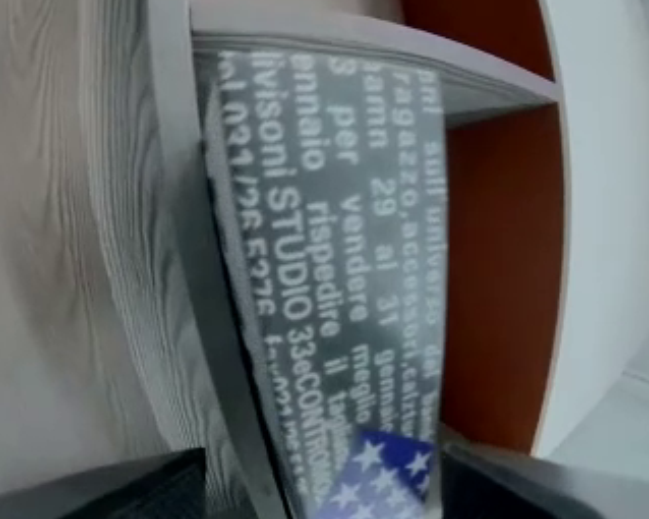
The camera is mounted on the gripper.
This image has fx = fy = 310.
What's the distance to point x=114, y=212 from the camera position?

0.175 m

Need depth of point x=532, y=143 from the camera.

0.183 m

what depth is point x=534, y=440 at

0.203 m

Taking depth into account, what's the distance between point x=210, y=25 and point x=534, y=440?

0.332 m

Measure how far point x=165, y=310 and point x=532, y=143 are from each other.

0.274 m

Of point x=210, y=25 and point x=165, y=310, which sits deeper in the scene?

Point x=165, y=310

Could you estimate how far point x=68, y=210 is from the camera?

0.167 m

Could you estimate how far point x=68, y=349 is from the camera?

0.172 m

